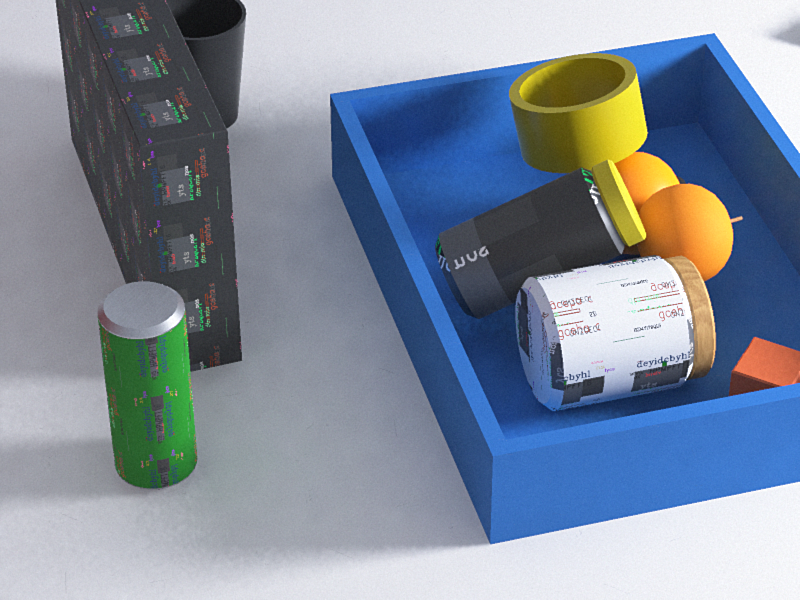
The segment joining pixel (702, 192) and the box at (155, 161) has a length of 1.2 feet.
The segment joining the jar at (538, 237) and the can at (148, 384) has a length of 0.9 feet.
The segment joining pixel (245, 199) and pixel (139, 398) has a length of 1.1 feet.
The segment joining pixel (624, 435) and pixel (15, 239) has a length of 1.7 feet.
